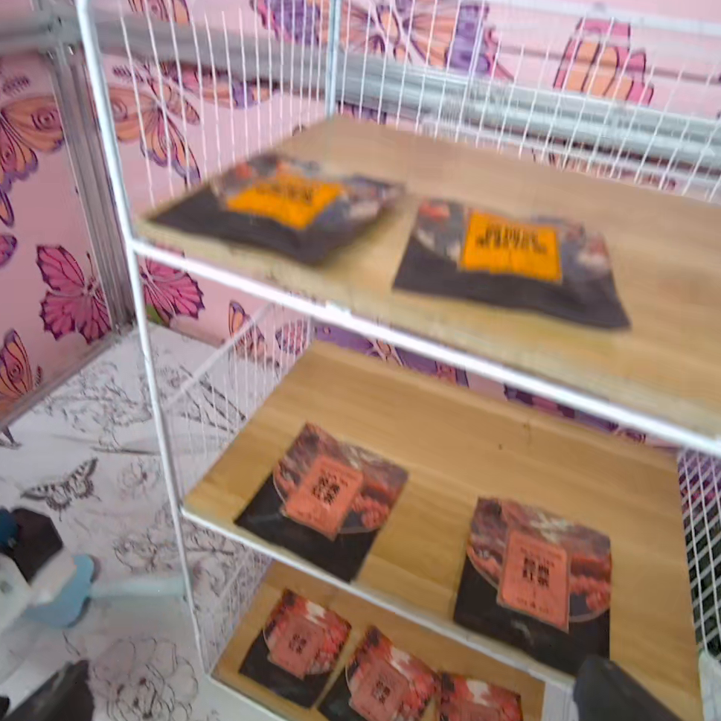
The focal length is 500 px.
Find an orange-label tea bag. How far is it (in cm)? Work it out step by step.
Position in the image: (533, 591)
Endpoints: (532, 615), (546, 541)
Size in the image = sqrt((546 - 532)**2 + (615 - 541)**2) = 75 px
True size ~ 4.4 cm
Distance from the camera = focal length * true size / size in the image = 500 * 4.4 / 75 = 29.3 cm
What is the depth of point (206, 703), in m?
0.461
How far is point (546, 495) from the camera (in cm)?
33.1
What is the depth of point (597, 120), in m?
0.448
